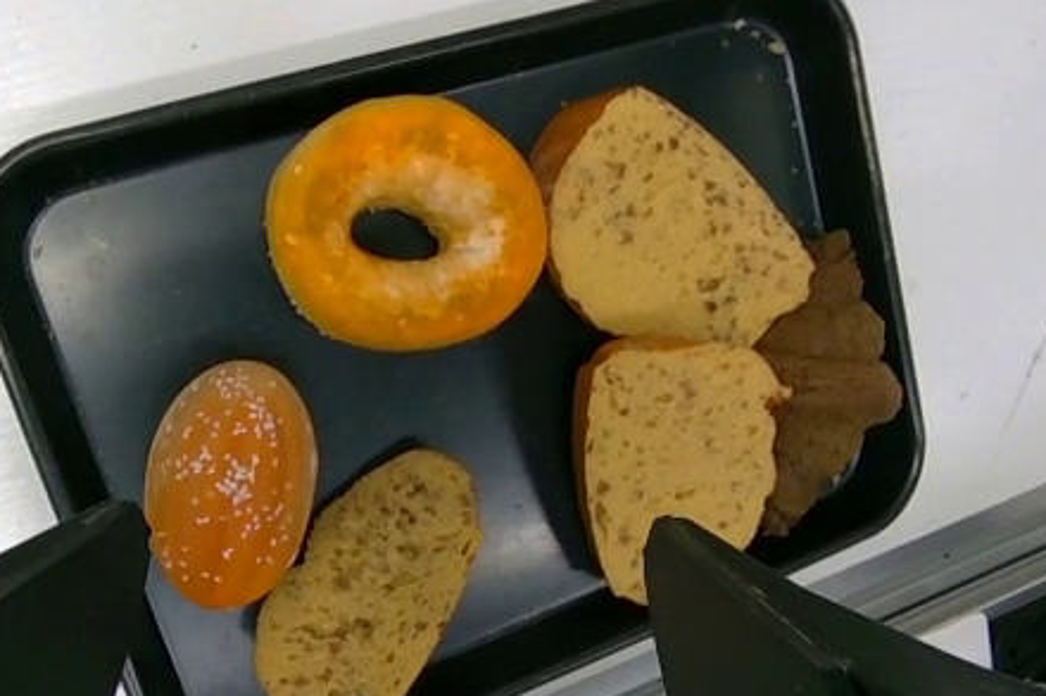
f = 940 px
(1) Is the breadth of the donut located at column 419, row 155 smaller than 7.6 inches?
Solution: yes
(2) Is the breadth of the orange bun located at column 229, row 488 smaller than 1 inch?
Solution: no
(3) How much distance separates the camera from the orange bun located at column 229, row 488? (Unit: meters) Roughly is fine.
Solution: around 0.29 meters
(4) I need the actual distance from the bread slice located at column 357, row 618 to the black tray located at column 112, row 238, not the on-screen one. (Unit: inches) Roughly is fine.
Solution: around 6 inches
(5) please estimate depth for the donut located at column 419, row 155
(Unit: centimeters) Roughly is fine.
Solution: around 30 centimeters
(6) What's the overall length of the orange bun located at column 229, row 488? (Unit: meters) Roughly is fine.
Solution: around 0.08 meters
